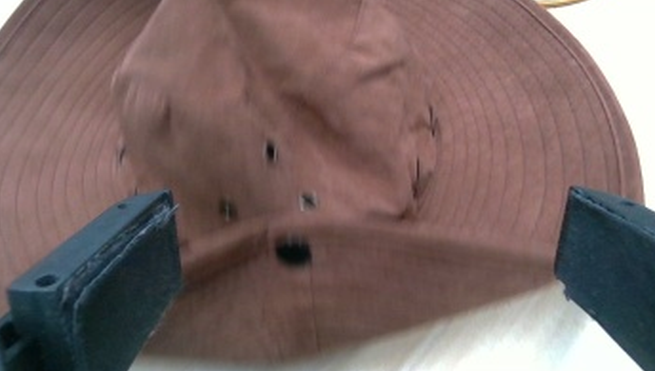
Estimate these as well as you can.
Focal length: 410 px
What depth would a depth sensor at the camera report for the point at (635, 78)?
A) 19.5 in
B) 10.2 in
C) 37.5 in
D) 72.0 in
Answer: B) 10.2 in
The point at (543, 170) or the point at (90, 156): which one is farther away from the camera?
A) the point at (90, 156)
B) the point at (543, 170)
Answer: A) the point at (90, 156)
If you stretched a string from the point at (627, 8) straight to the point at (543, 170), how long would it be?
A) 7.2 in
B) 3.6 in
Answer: A) 7.2 in
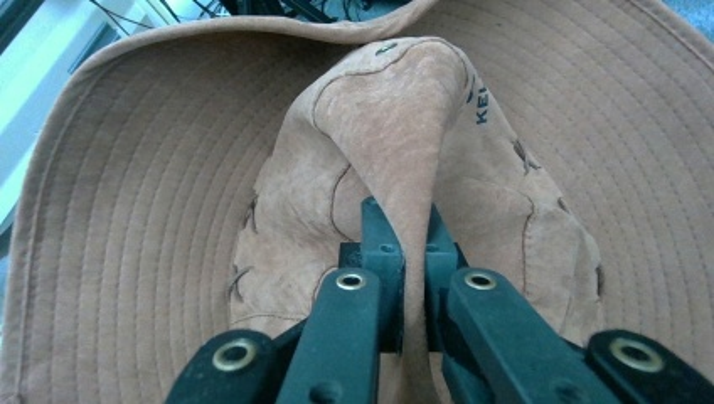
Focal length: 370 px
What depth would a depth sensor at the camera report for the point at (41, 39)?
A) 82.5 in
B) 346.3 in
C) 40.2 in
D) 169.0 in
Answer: C) 40.2 in
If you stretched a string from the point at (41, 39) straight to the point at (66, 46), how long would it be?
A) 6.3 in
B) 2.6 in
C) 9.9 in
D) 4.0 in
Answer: B) 2.6 in
